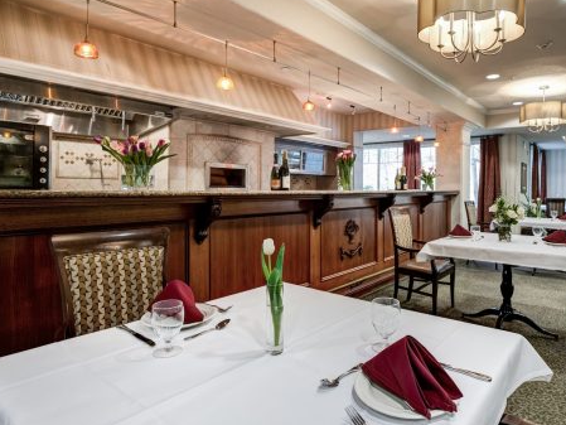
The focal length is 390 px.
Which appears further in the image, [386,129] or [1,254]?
[386,129]

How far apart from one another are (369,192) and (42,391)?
341cm

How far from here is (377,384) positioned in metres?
0.86

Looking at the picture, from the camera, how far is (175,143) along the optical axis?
16.8 ft

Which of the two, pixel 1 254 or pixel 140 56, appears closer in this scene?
pixel 1 254

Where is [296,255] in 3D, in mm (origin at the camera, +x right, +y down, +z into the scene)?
(125, 364, 3306)

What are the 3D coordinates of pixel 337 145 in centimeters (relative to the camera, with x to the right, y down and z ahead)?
(114, -139, 804)

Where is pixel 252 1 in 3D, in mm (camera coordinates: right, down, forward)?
(-213, -1540, 2895)

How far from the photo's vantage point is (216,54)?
494 centimetres

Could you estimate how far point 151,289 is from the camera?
1.67m

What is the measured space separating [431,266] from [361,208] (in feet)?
3.35

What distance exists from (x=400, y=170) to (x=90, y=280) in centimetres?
489

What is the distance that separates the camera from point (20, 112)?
3923mm

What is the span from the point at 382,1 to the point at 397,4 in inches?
5.9

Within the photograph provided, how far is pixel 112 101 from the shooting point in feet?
13.8

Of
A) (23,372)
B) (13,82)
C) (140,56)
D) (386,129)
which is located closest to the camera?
(23,372)

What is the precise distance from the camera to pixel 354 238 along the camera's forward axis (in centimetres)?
408

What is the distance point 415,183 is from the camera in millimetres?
10148

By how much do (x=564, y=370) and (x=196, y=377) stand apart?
8.43 feet

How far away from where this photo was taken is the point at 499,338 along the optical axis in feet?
3.71

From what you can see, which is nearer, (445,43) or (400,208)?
(445,43)

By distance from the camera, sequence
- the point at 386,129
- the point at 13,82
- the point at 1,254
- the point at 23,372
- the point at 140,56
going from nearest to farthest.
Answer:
the point at 23,372 → the point at 1,254 → the point at 13,82 → the point at 140,56 → the point at 386,129

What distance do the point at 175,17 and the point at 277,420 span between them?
121 inches
